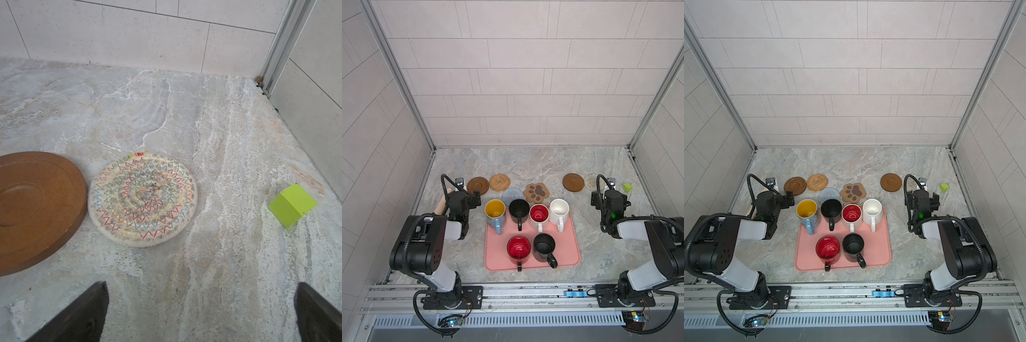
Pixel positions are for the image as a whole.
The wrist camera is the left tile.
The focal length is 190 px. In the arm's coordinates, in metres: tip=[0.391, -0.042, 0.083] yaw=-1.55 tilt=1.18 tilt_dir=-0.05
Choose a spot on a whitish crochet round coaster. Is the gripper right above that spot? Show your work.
Whitish crochet round coaster: at (143, 199)
Spot straight below the gripper: (179, 317)
Gap right in the image: about -0.043 m
Gap up in the image: about 0.093 m
Image right, in the arm's axes = (cos(yaw), sin(yaw)) = (cos(-1.55), sin(-1.55)) = (0.021, -1.000)
Image up, in the arm's axes = (-sin(yaw), cos(yaw)) = (1.000, 0.021)
Move = gap right * image right + gap up * image up = -0.043 * (0.021, -1.000) + 0.093 * (1.000, 0.021) = (0.092, 0.045) m
Target = tip + move = (0.391, -0.042) + (0.092, 0.045) = (0.483, 0.003) m
Length of the move = sqrt(0.092^2 + 0.045^2) = 0.102 m
Lined up (within 0.02 m)? 0.102 >= 0.02, so no
